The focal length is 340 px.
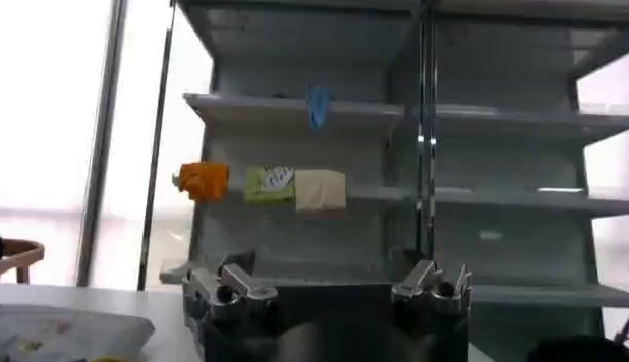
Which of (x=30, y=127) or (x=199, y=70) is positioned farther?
(x=30, y=127)

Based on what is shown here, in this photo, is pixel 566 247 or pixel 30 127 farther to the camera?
pixel 30 127

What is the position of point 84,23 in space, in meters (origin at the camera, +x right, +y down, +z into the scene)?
(-1.394, -0.954, 2.046)

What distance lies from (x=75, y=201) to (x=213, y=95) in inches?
47.79

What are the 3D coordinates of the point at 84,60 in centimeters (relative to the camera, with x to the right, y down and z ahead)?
(-137.7, -72.3, 201.9)

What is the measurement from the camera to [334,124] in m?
1.50

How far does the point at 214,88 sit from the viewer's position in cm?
174.7

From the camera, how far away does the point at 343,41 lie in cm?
157.9

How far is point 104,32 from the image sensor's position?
6.675 ft

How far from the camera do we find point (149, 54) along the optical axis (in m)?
2.00

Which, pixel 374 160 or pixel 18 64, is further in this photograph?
pixel 18 64

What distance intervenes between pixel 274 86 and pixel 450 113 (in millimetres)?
905

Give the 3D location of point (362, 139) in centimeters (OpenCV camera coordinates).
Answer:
(24.2, -20.5, 168.9)

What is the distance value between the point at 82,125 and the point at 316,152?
140.8 cm

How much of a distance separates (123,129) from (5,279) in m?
1.00

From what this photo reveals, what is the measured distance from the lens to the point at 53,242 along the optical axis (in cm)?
189.8

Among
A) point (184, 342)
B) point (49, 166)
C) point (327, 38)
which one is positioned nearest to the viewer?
point (184, 342)

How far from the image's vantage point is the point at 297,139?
1.70m

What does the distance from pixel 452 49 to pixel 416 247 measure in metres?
0.82

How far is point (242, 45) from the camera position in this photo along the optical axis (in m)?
1.64

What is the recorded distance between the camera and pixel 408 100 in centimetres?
134.2

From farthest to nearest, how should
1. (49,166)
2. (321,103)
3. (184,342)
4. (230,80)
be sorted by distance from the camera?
(49,166)
(230,80)
(321,103)
(184,342)

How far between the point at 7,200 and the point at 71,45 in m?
0.99
